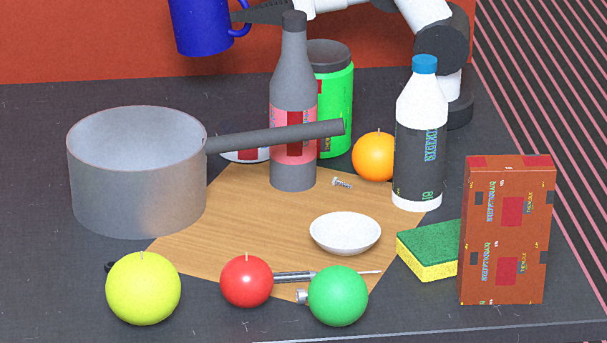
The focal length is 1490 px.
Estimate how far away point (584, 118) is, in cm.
392.1
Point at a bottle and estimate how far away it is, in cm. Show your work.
Pixel: (420, 139)
Edges: (416, 211), (424, 54)
Span in the image = sqrt((424 - 416)^2 + (211 - 54)^2) = 157 px
Real span: about 20.0 cm
Depth = focal length * real span / span in the image = 1490 * 20.0 / 157 = 189.8 cm
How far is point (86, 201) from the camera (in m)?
1.778
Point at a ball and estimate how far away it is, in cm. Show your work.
Pixel: (337, 296)
Edges: (316, 317), (358, 274)
Span in the image = sqrt((358 - 316)^2 + (317 - 274)^2) = 60 px
Real span: about 6.5 cm
Depth = focal length * real span / span in the image = 1490 * 6.5 / 60 = 161.4 cm
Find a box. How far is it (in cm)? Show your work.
Pixel: (504, 229)
Edges: (460, 226), (549, 233)
Span in the image = sqrt((549 - 460)^2 + (233 - 226)^2) = 89 px
Real span: about 9.7 cm
Depth = focal length * real span / span in the image = 1490 * 9.7 / 89 = 162.4 cm
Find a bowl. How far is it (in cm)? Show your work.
Pixel: (345, 232)
Edges: (311, 233), (380, 233)
Span in the image = 380 - 311 = 69 px
Real span: about 8.2 cm
Depth = focal length * real span / span in the image = 1490 * 8.2 / 69 = 177.1 cm
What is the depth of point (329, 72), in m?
1.893
